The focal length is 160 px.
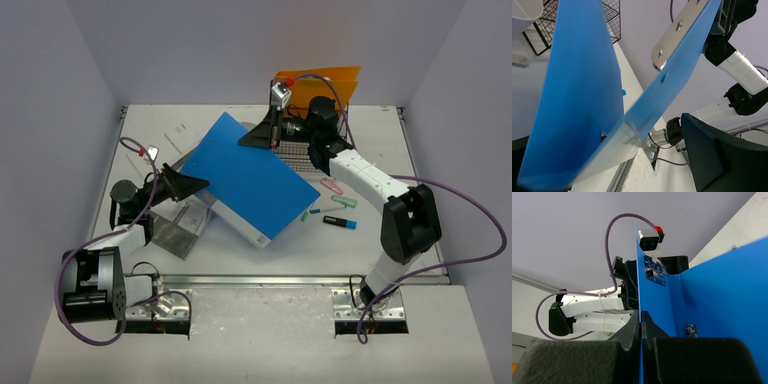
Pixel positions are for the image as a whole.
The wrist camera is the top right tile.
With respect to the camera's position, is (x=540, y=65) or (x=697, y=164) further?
(x=540, y=65)

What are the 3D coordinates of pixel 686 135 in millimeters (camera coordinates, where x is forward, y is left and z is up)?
(129, -38, -31)

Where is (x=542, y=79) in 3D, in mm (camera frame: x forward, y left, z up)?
(339, 215, 41)

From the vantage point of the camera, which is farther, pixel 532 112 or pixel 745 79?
pixel 745 79

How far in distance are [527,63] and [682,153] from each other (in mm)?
988

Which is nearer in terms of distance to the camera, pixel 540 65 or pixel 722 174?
pixel 722 174

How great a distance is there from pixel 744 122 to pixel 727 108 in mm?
426

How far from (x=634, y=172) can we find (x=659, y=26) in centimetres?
69.0

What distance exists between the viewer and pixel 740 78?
426 mm

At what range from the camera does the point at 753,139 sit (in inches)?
33.15

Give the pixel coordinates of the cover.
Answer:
(580, 92)

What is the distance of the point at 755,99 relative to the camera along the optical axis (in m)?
0.462

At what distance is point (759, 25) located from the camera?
68.2 cm

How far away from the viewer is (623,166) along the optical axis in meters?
0.463

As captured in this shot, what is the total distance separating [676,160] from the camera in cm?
89.3

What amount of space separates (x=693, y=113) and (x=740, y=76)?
220 mm

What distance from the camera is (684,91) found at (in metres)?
0.883

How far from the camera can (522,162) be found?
0.063 meters
